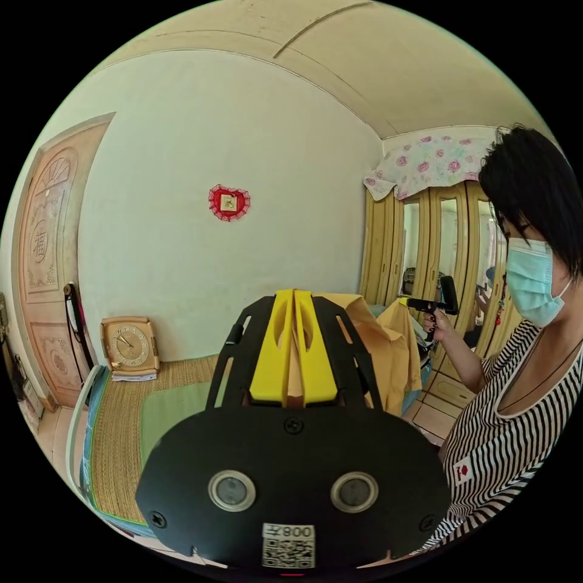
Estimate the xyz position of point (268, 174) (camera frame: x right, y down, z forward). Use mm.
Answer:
(-182, -827, 976)

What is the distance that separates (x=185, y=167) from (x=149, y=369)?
1181 millimetres

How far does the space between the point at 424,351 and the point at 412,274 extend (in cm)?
68.2

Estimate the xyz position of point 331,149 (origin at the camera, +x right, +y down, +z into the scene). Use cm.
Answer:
(33.0, -133.8, 119.0)

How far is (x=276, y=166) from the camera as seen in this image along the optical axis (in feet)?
3.238

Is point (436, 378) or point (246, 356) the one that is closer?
point (246, 356)

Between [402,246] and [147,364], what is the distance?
2128mm

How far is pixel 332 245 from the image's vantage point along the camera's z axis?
1.433 m

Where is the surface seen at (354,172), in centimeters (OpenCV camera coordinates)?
(59.4, -126.0, 139.7)

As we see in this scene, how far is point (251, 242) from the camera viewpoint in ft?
3.401

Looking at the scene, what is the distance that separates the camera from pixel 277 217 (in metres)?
1.092

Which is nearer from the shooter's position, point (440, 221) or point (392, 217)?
point (440, 221)

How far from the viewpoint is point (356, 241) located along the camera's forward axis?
1614mm

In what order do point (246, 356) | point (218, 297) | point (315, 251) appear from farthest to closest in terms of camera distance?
1. point (315, 251)
2. point (218, 297)
3. point (246, 356)

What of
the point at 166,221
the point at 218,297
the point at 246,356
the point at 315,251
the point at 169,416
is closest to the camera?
the point at 246,356

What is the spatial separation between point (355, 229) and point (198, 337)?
1.644 meters

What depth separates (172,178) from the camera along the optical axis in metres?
0.661

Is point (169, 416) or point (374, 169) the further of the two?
point (374, 169)

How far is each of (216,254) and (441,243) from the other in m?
1.710

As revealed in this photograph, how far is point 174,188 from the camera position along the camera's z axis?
69.0 cm

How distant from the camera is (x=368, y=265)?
1.638 m

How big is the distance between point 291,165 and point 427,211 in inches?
46.71

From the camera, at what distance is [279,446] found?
4.1 centimetres
